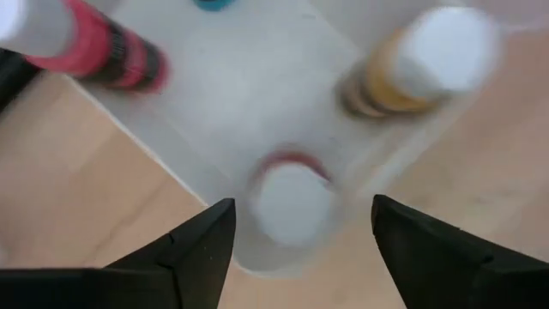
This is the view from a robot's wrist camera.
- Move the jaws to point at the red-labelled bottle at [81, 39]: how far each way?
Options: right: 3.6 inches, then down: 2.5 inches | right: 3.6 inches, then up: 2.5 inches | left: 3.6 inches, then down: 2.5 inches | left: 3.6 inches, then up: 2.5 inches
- left: 3.6 inches, then up: 2.5 inches
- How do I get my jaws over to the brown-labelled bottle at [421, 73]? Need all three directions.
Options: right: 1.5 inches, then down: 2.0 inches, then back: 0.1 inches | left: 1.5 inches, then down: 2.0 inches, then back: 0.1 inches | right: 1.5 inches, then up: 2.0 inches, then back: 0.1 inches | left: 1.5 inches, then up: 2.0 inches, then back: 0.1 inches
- right: 1.5 inches, then up: 2.0 inches, then back: 0.1 inches
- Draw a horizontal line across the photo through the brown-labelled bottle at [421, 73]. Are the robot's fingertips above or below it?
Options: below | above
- below
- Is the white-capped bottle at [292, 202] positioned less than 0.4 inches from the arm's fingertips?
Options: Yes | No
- No
